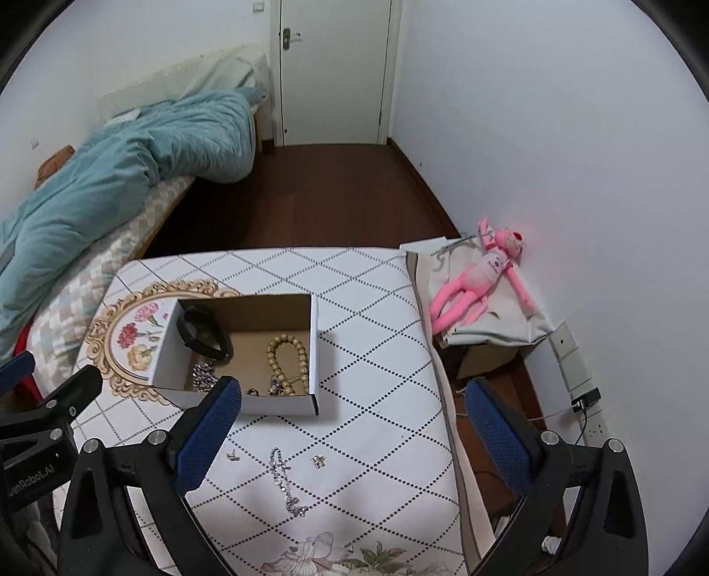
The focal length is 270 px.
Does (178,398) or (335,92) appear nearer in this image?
(178,398)

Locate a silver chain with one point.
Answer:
[286, 483]

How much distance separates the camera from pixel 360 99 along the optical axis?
1692 millimetres

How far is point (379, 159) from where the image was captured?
5.964 feet

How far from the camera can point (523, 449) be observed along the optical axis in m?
0.060

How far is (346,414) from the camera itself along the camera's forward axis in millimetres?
287

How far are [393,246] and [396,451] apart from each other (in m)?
1.005

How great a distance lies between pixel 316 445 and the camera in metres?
0.262

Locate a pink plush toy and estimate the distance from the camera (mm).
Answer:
(479, 276), 728 mm

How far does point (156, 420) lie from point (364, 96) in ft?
7.443

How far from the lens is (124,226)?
0.482 meters

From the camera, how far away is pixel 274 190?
144.4 centimetres

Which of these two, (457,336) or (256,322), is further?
(457,336)

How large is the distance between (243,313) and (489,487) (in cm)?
77.6

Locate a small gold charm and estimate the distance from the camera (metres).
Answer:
(318, 461), 0.250 metres

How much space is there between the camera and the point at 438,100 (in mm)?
1062

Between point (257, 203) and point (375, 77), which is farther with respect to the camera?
point (375, 77)

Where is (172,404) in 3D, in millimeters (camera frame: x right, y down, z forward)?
(-225, 129, 270)

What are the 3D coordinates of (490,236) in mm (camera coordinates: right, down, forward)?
(430, -202, 757)

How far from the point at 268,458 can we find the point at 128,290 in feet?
1.291
